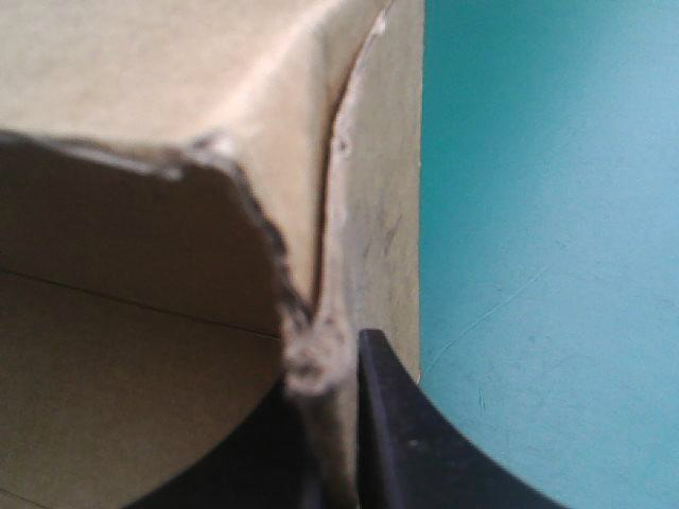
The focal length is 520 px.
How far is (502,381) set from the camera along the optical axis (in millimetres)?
228

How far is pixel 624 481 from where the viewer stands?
0.650 feet

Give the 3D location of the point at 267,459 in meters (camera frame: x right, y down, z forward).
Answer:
(-0.009, 0.030, 0.070)

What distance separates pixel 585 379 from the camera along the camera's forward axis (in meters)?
0.222

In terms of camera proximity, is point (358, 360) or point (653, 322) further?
point (653, 322)

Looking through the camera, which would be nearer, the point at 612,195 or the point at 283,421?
the point at 283,421

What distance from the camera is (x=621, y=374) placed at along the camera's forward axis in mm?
220

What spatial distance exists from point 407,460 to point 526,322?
18.6 centimetres

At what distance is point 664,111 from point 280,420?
0.299m

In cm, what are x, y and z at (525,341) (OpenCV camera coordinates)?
(8.4, 5.0, 23.5)

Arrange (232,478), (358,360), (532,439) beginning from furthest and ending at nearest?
(532,439) > (358,360) > (232,478)

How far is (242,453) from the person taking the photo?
71mm

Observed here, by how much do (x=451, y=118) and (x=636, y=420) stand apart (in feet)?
0.620

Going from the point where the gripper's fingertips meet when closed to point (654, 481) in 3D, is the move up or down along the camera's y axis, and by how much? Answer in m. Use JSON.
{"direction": "down", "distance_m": 0.062}

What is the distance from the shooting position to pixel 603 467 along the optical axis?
202mm

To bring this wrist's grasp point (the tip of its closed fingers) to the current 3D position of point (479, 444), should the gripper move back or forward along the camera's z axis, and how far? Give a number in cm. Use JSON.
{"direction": "forward", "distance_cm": 9.3}

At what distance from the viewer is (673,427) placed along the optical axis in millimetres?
205

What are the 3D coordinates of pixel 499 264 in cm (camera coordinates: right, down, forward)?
(7.9, 1.7, 25.9)

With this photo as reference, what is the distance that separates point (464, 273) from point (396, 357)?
16.5 centimetres

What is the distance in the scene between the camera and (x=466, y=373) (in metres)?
0.232

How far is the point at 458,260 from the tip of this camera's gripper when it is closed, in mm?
156

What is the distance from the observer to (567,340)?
0.232 m

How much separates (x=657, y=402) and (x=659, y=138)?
145 millimetres

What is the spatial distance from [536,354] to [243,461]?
19.2cm

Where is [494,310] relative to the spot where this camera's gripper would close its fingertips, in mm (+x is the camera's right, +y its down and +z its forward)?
(72, 6, 124)

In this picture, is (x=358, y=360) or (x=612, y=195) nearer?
(x=358, y=360)

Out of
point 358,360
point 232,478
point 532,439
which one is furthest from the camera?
point 532,439
